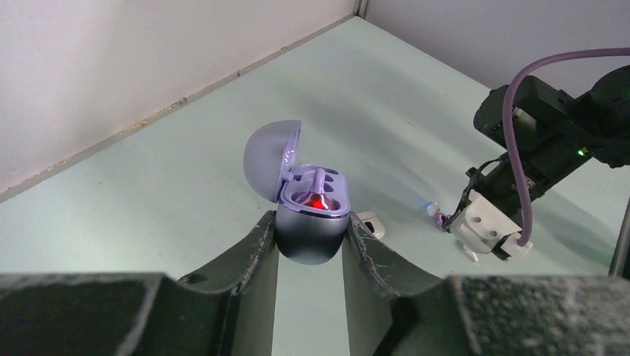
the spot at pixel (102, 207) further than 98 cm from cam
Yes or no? No
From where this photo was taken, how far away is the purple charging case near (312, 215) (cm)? 11.4
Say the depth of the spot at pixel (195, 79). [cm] 59.0
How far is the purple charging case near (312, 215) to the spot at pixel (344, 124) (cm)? 50.0
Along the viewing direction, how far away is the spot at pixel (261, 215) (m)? 0.467
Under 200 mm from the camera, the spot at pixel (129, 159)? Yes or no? No
